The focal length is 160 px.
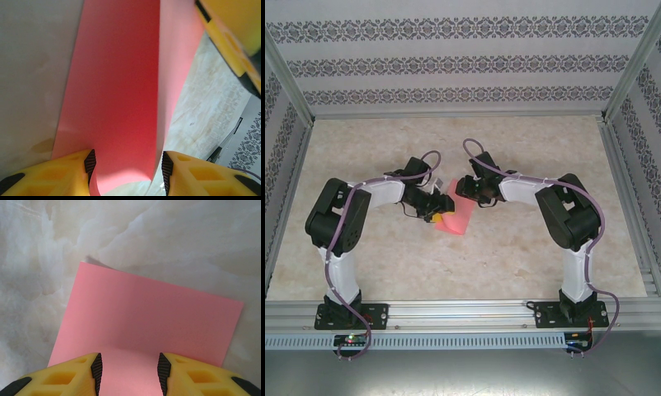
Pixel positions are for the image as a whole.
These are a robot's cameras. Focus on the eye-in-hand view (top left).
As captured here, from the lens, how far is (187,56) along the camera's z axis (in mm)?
122

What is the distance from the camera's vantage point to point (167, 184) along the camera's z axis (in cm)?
8.6

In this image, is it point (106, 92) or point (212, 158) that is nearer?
point (106, 92)

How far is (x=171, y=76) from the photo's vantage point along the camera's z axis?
117 millimetres

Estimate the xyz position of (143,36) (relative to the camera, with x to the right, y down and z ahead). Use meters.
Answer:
(0.008, -0.031, 0.080)

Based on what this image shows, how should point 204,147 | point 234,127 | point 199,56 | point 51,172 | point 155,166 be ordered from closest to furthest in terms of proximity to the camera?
point 51,172
point 199,56
point 155,166
point 204,147
point 234,127

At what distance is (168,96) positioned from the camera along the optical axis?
0.421 ft

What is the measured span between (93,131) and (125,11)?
0.060 metres

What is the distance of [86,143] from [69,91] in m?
0.033

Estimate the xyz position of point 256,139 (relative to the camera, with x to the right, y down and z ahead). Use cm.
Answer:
(48.8, 15.3, 60.1)

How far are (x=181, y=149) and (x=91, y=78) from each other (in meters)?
0.192

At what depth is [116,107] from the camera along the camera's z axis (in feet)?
0.289

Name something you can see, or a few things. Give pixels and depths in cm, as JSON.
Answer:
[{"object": "paper", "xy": [123, 90], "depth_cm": 8.6}]

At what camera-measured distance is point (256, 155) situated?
61.5 centimetres

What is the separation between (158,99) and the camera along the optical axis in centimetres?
11.5

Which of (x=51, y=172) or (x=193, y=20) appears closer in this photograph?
(x=51, y=172)

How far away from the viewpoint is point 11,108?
0.182 ft

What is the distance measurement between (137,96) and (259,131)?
697 mm
